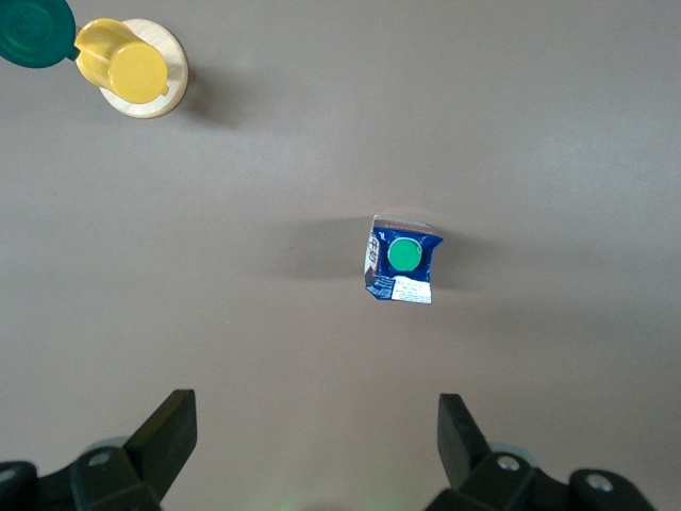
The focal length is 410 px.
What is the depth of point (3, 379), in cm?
68.6
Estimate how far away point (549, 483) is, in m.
0.105
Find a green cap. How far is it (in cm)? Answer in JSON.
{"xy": [405, 250], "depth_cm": 40.3}
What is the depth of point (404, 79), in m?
0.569
